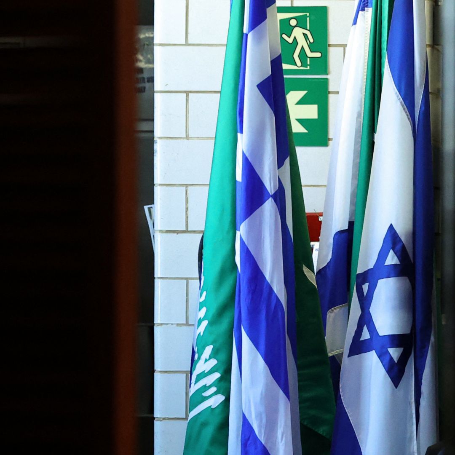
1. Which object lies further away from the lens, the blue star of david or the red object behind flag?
the red object behind flag
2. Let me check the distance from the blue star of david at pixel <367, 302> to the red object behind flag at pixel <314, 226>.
0.47 m
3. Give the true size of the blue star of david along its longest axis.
0.33 m
